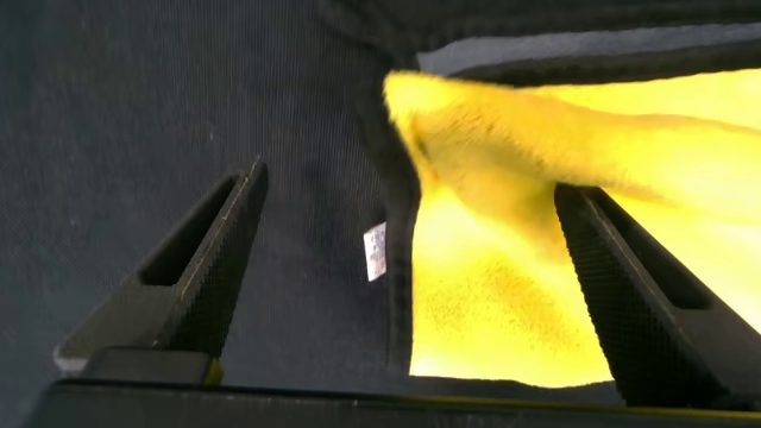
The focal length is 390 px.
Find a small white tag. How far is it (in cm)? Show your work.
Pixel: (375, 252)
Endpoints: (374, 226), (375, 279)
Span in pixels = sqrt((375 - 374)^2 + (279 - 226)^2) = 53 px
True span ≈ 2.4 cm
Distance = focal length * true span / span in pixels = 390 * 2.4 / 53 = 17.7 cm
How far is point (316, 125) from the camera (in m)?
0.155
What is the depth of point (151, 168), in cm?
16.2
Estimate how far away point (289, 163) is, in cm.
16.0
